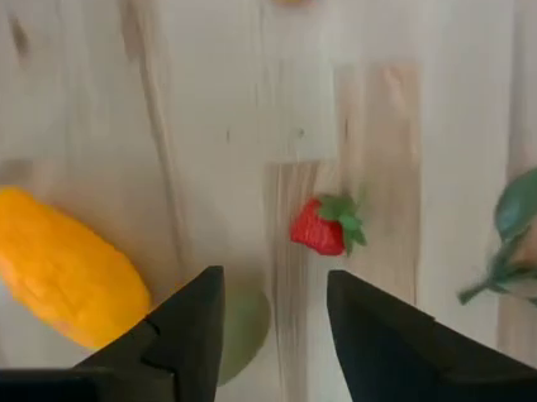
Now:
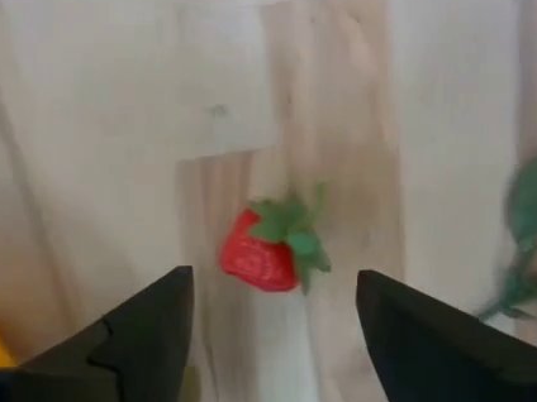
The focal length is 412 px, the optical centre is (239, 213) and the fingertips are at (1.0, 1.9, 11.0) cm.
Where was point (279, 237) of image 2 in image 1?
[334, 217]
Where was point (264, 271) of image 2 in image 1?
[321, 240]
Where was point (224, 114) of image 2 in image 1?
[302, 135]
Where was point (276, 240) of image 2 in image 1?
[332, 219]
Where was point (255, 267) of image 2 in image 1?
[315, 237]
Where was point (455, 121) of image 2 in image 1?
[462, 149]
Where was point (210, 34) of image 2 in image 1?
[298, 83]
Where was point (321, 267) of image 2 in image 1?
[359, 242]
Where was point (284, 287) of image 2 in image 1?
[334, 252]
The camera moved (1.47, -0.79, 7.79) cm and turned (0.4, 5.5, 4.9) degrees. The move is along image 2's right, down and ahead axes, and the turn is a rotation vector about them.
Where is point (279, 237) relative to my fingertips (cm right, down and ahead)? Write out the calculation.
Match in image 1: (334, 217)
Lens distortion: small
With the camera's turn undone = (334, 217) rotated by (-0.4, -5.5, -4.9) degrees = (293, 213)
Disparity in y = 213 - 237 = -24 px
Pixels from centre = 213 - 213 = 0 px
Depth = (focal length × move down - pixels from centre × move ahead) / disparity = (412 × (-0.79) - 0 × 7.79) / (-24) = (-325.48 - 0) / (-24) = -325.48 / (-24) = 13.6 cm
Right of the camera = (x - centre x) × depth / focal length = (279 - 239) × 13.6 / 412 = 1.3 cm
Down from the camera = (y - centre y) × depth / focal length = (237 - 213) × 13.6 / 412 = 0.8 cm
From the fingertips = (right, down, depth) - fingertips = (1.3, 0.8, 13.6) - (1.0, 1.9, 11.0) = (0.3, -1.1, 2.6) cm
Between the fingers? no
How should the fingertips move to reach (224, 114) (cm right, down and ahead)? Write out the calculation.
Match in image 1: (302, 135)
Lens distortion: small
With the camera's turn undone = (302, 135) rotated by (-0.4, -5.5, -4.9) degrees = (255, 135)
Disparity in x = 255 - 224 = 31 px
Pixels from centre = 255 - 239 = 16 px
Depth = (focal length × move right - pixels from centre × move ahead) / disparity = (412 × 1.47 - 16 × 7.79) / 31 = (605.64 - 124.64) / 31 = 481 / 31 = 15.5 cm
Right of the camera = (x - centre x) × depth / focal length = (224 - 239) × 15.5 / 412 = -0.6 cm
Down from the camera = (y - centre y) × depth / focal length = (114 - 213) × 15.5 / 412 = -3.7 cm
From the fingertips = (right, down, depth) - fingertips = (-0.6, -3.7, 15.5) - (1.0, 1.9, 11.0) = (-1.6, -5.6, 4.5) cm
Between the fingers? no
